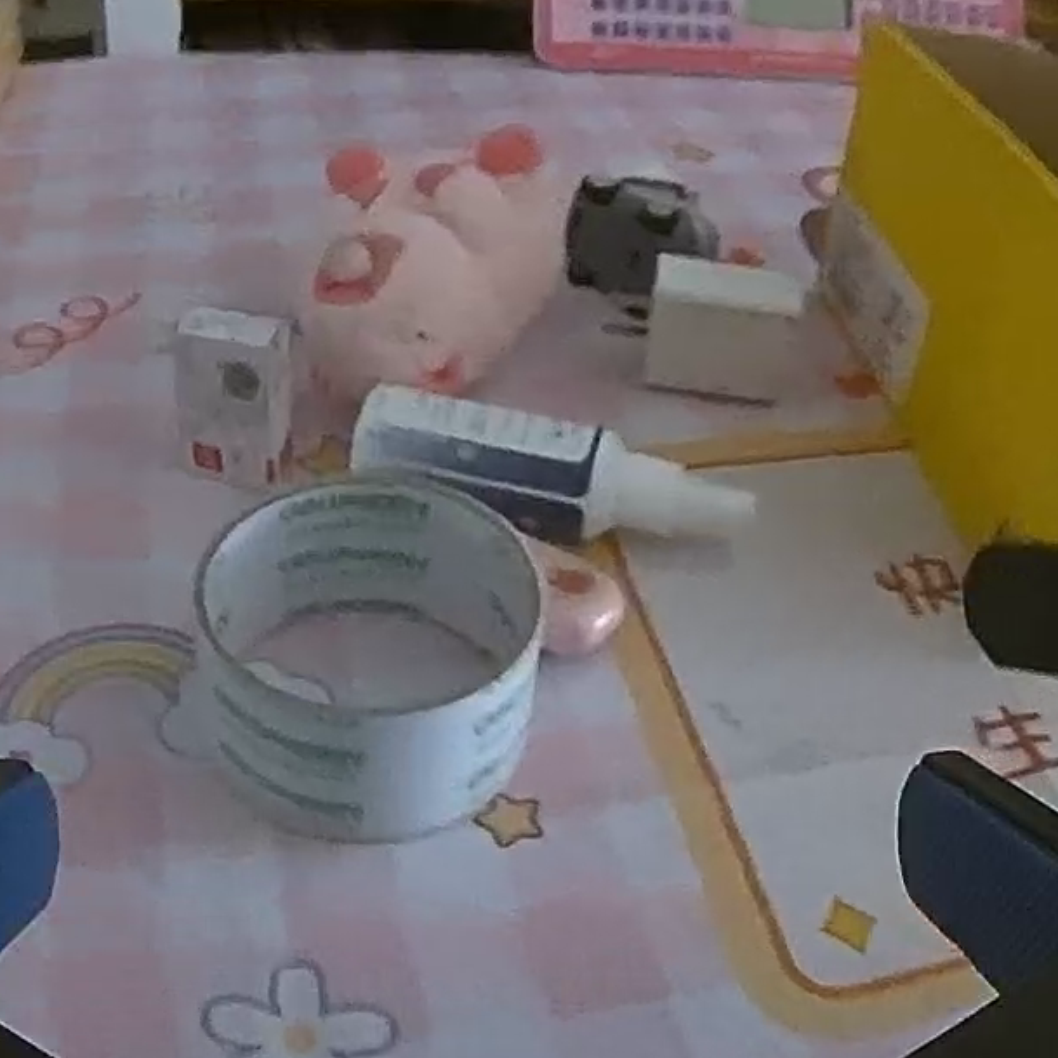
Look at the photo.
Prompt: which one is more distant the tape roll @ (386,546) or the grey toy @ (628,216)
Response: The grey toy

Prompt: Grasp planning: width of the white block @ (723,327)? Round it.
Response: 5 cm

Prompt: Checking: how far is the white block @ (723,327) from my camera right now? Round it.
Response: 44 cm

